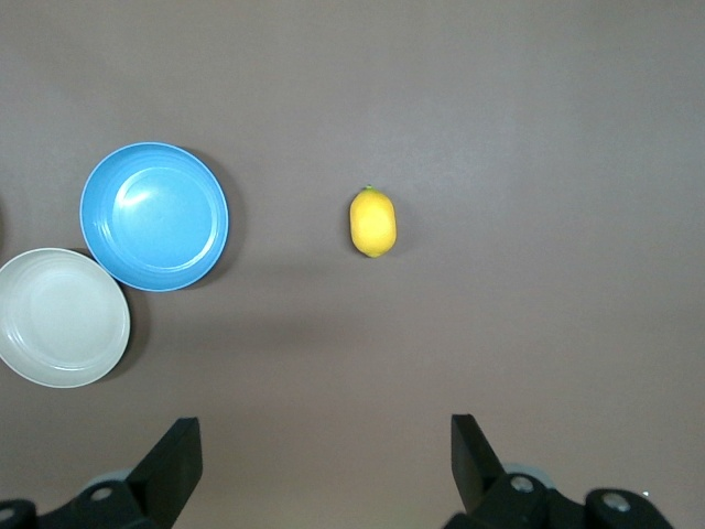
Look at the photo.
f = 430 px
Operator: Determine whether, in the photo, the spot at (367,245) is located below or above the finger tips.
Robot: The spot at (367,245) appears above the finger tips in the photo.
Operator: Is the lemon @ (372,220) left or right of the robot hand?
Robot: The answer is right.
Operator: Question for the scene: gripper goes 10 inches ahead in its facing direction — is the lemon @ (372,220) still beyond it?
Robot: yes
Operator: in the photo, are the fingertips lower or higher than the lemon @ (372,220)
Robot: The fingertips are lower in the photo.
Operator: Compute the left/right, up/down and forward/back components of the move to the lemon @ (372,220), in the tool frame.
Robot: You'd move 1.4 inches right, 2.9 inches up and 14.7 inches forward.
